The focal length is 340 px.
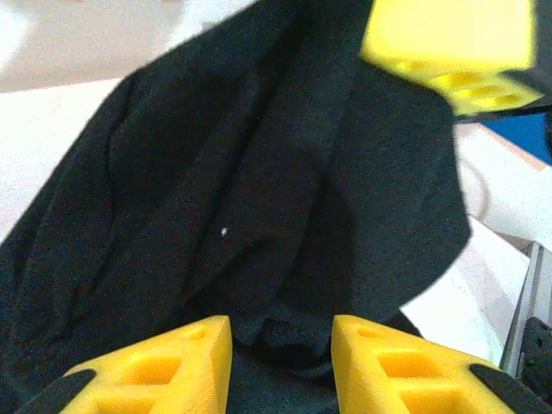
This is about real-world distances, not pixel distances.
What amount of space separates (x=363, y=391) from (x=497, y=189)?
0.695m

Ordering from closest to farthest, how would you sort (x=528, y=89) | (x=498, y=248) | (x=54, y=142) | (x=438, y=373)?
(x=438, y=373), (x=528, y=89), (x=54, y=142), (x=498, y=248)

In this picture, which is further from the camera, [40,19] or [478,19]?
[40,19]

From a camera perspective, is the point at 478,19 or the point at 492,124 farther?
the point at 492,124

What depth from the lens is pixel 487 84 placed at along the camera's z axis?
0.086m

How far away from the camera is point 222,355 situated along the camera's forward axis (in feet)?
0.272

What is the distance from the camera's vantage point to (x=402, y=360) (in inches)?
2.82

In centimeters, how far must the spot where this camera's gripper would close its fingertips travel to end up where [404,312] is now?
37.2

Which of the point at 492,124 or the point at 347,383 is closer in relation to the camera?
the point at 347,383

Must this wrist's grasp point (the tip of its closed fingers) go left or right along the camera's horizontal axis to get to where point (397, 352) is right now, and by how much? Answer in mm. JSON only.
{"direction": "right", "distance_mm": 24}

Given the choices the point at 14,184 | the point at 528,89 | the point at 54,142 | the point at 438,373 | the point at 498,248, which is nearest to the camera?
the point at 438,373

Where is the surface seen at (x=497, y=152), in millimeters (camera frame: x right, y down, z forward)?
(397, -98, 605)

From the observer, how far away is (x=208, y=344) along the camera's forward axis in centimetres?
7.3

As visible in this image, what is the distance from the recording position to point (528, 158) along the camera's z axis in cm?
57.9

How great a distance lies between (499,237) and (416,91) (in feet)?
2.068

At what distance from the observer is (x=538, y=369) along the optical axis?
39.4 cm

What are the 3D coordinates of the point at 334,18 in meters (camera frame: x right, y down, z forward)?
(0.014, -0.045, 0.081)

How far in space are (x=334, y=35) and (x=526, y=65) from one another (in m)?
0.044

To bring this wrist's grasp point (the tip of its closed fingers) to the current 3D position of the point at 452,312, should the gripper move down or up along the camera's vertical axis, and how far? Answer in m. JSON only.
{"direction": "down", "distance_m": 0.104}

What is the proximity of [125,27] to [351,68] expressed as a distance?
60.6 centimetres

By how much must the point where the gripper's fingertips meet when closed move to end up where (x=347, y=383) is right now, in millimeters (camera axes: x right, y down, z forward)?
(14, 5, -17)

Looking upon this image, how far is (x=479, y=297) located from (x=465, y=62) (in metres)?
0.497

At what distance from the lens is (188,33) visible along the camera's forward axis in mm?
661

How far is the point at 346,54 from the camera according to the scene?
8.2 cm

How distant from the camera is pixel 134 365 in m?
0.068

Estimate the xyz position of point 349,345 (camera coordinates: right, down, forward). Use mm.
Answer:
(16, 30, 74)
